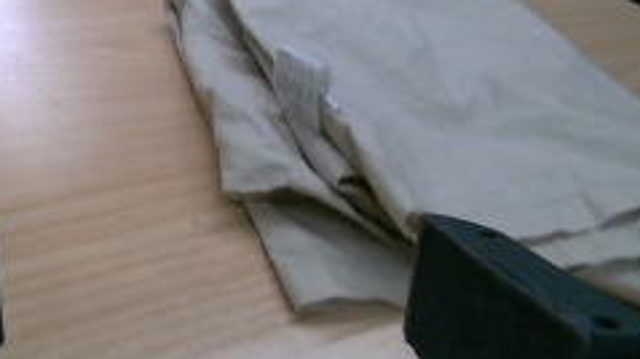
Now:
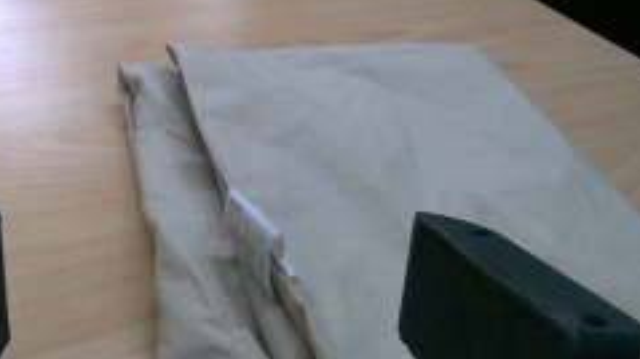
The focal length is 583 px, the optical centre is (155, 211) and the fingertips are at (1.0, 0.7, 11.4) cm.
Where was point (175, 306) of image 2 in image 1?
[235, 140]
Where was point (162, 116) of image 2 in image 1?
[206, 24]
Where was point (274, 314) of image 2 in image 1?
[320, 144]
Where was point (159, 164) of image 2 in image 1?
[207, 57]
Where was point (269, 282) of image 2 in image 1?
[316, 116]
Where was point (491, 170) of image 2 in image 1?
[502, 61]
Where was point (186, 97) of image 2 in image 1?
[229, 6]
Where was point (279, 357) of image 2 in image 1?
[327, 173]
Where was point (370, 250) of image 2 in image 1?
[399, 117]
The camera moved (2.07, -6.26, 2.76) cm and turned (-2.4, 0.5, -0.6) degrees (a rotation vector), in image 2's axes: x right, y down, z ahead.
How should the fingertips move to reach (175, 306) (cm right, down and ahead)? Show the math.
Same point in image 1: (235, 140)
Lens distortion: small
With the camera's turn undone = (235, 140) rotated by (2.4, -0.5, 0.6) degrees = (231, 116)
Parallax in y = 116 − 306 = -190 px
Pixels from centre = 116 − 211 = -95 px
Depth = (focal length × move down − pixels from centre × move ahead) ÷ parallax = (583 × (-6.26) − (-95) × 2.76) ÷ (-190) = (-3649.58 − (-262.2)) ÷ (-190) = -3387.38 ÷ (-190) = 17.8 cm
Right of the camera = (x − centre x) × depth ÷ focal length = (175 − 155) × 17.8 ÷ 583 = 0.6 cm
Down from the camera = (y − centre y) × depth ÷ focal length = (306 − 211) × 17.8 ÷ 583 = 2.9 cm
Offset = (right, down, depth) − fingertips = (0.6, 2.9, 17.8) − (1.0, 0.7, 11.4) = (-0.4, 2.2, 6.4) cm
Between the fingers? no
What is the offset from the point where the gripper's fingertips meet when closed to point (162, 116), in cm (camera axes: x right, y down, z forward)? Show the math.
Same point in image 1: (206, 24)
Lens distortion: small
With the camera's turn undone = (206, 24) rotated by (2.4, -0.5, 0.6) degrees = (204, -3)
Parallax in y = -3 − 116 = -119 px
Pixels from centre = -3 − 211 = -214 px
Depth = (focal length × move down − pixels from centre × move ahead) ÷ parallax = (583 × (-6.26) − (-214) × 2.76) ÷ (-119) = (-3649.58 − (-590.64)) ÷ (-119) = -3058.94 ÷ (-119) = 25.7 cm
Right of the camera = (x − centre x) × depth ÷ focal length = (162 − 155) × 25.7 ÷ 583 = 0.3 cm
Down from the camera = (y − centre y) × depth ÷ focal length = (116 − 211) × 25.7 ÷ 583 = -4.2 cm
Offset = (right, down, depth) − fingertips = (0.3, -4.2, 25.7) − (1.0, 0.7, 11.4) = (-0.7, -4.9, 14.3) cm
Between the fingers? no
